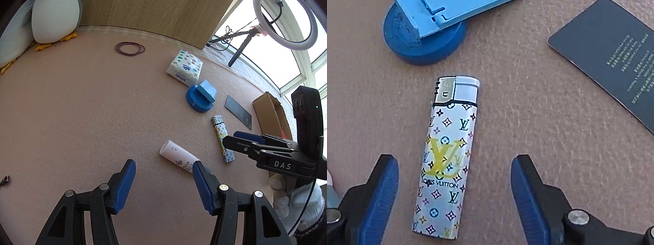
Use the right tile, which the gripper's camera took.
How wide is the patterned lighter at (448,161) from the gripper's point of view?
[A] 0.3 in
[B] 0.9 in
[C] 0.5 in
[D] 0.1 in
B

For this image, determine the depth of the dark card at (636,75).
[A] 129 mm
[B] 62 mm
A

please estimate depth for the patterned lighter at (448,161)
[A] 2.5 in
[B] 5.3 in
B

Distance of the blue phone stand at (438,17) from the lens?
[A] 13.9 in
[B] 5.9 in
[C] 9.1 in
B

